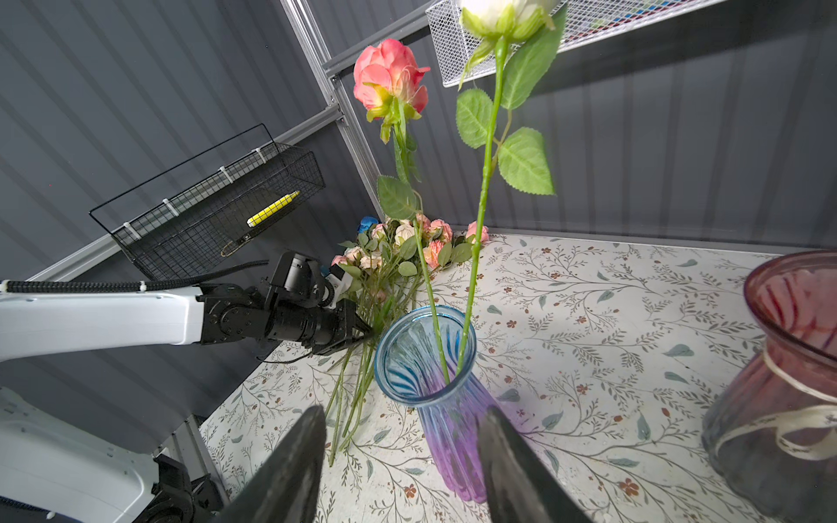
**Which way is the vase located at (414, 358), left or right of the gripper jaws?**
Easy: right.

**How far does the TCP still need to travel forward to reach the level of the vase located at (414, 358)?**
16.6 centimetres along the approach axis.

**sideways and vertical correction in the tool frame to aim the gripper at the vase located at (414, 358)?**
Go 1.4 centimetres to the right and 14.0 centimetres down.

